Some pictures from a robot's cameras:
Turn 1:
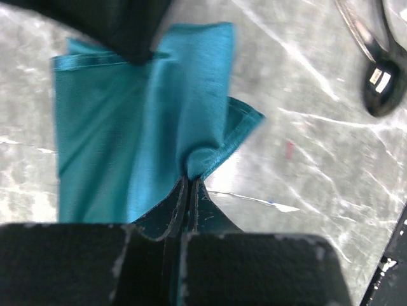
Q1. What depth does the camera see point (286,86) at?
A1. 19.2 cm

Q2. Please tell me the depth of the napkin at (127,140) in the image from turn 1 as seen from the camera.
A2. 17.9 cm

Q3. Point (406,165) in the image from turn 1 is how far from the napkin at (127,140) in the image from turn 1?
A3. 24.0 cm

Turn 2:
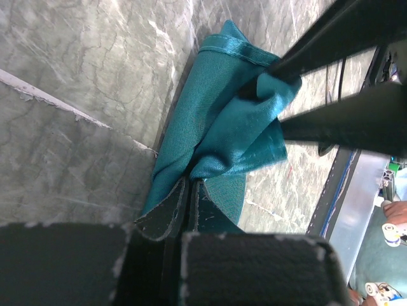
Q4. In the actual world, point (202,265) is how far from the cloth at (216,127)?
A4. 10.6 cm

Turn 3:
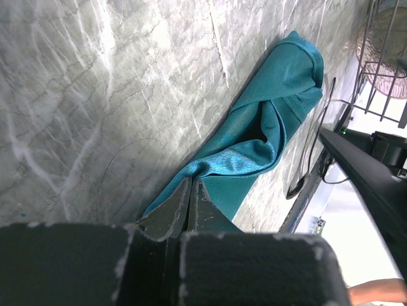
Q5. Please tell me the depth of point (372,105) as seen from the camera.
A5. 48.8 cm

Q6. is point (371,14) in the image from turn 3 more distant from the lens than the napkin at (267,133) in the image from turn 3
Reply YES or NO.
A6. YES

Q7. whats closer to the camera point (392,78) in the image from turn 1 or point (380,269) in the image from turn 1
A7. point (392,78) in the image from turn 1

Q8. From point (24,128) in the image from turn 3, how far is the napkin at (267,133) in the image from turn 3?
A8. 13.7 cm

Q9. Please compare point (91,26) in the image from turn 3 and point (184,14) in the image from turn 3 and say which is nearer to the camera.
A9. point (91,26) in the image from turn 3

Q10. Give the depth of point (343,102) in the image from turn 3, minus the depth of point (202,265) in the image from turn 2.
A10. 47.8 cm

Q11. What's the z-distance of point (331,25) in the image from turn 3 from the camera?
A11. 29.7 cm

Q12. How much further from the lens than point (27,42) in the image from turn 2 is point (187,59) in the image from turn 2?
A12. 5.1 cm

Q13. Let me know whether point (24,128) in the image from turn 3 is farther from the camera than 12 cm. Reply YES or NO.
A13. NO

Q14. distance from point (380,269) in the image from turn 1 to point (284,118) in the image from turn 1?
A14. 18.4 cm

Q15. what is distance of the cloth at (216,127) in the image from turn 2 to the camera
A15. 13.3 cm

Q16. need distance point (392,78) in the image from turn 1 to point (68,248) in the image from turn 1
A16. 24.2 cm

